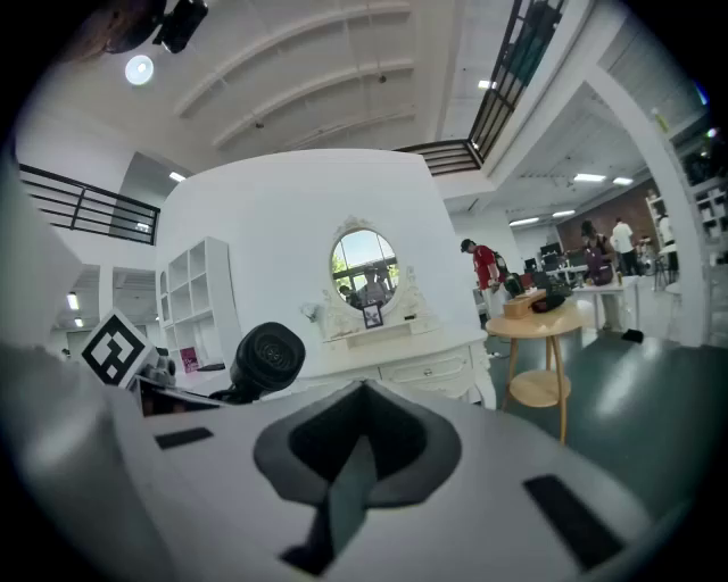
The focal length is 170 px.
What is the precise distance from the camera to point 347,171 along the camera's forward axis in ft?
3.875

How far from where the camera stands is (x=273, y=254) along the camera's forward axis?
1233 millimetres

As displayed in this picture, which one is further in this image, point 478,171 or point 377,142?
point 377,142

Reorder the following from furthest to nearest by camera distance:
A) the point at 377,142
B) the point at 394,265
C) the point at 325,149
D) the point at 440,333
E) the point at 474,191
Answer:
the point at 377,142 > the point at 474,191 > the point at 325,149 > the point at 394,265 > the point at 440,333

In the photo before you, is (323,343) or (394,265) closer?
(323,343)

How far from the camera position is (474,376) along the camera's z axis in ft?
2.029

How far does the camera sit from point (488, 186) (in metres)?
2.523

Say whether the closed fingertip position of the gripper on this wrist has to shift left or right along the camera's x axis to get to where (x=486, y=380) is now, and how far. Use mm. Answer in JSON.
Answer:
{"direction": "right", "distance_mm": 533}

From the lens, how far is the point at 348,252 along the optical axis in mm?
1172

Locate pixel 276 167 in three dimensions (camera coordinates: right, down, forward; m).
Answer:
(-0.832, -1.172, 1.309)

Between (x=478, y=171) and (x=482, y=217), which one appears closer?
(x=478, y=171)

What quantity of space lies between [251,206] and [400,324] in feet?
5.300

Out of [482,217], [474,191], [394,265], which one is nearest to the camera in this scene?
[394,265]

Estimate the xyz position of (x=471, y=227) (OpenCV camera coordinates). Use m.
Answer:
(2.667, -1.603, 3.772)

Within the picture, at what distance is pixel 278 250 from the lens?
122.4 centimetres

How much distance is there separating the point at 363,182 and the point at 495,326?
1277 millimetres

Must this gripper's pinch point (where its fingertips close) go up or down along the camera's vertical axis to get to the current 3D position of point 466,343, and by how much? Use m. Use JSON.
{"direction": "down", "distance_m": 0.162}

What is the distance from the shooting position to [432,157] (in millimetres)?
2722

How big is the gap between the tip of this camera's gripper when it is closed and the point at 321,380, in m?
0.723

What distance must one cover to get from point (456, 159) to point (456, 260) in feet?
10.252

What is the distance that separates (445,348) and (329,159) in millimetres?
1589

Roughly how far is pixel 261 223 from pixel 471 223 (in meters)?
4.505

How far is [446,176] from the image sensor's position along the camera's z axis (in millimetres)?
2639

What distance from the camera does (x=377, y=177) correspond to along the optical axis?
114.9 centimetres

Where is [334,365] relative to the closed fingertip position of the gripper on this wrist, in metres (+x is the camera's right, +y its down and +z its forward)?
(-0.141, 0.308, 0.688)

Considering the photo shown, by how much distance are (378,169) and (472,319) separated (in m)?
1.289

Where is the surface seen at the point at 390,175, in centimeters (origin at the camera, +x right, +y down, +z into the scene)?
(19.2, -87.4, 114.2)
